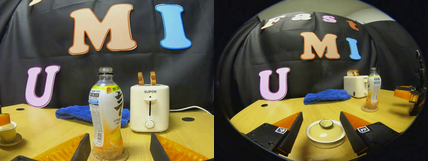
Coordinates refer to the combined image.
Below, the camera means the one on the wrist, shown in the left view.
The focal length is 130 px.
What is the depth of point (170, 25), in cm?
60.8
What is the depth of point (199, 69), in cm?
57.8
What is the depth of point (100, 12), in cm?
68.7
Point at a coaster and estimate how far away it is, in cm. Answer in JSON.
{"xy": [108, 157], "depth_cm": 22.4}
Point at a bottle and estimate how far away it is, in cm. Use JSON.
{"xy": [105, 113], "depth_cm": 21.2}
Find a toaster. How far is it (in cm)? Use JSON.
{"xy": [149, 107], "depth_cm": 38.1}
